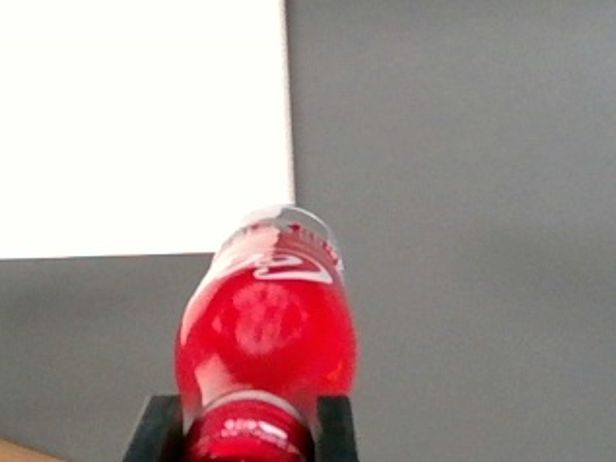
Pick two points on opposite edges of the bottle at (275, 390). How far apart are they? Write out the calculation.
True size ≈ 4.1 cm
Edge pixels: (179, 390), (348, 390)
Size in the image = 348 - 179 = 169 px
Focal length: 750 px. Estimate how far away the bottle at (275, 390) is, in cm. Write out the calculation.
Distance = focal length · true size / size in the image = 750 · 4.1 / 169 = 18.2 cm
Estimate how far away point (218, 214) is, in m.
0.598
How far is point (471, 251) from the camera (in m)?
0.596
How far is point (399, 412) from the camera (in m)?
0.618
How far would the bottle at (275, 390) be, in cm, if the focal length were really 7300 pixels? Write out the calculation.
Distance = focal length · true size / size in the image = 7300 · 4.1 / 169 = 177.1 cm
